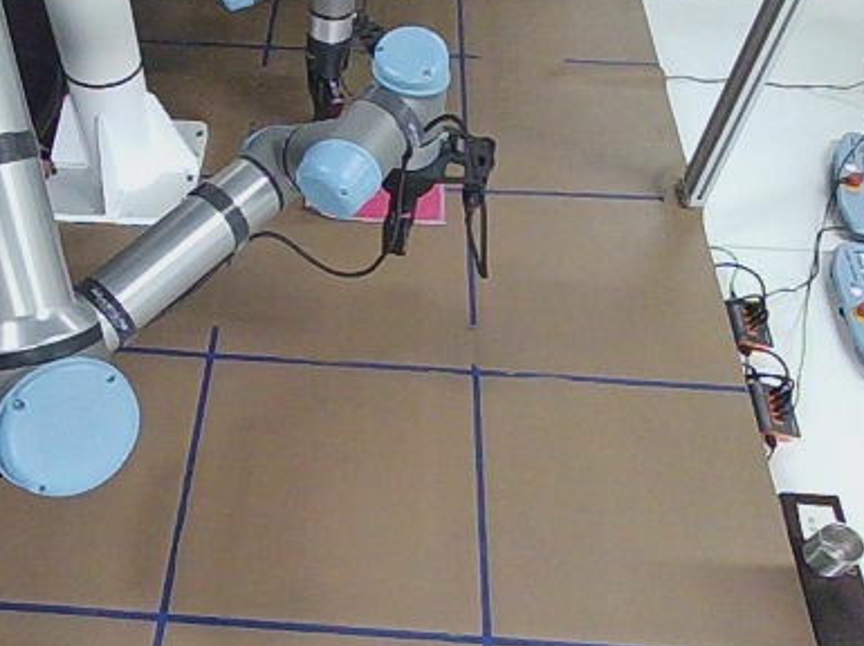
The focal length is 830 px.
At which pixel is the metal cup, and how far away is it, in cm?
(835, 548), 109.6 cm
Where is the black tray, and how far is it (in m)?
(840, 617), 1.061 m
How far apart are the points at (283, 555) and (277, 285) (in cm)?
46.6
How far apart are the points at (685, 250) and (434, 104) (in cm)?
74.8
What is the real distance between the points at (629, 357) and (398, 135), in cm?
62.5
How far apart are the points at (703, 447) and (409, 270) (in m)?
0.515
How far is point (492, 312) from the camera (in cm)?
130.4
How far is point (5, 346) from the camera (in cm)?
62.9
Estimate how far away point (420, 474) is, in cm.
114.1
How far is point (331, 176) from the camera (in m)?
0.796
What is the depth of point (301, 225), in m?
1.413
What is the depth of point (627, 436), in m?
1.180
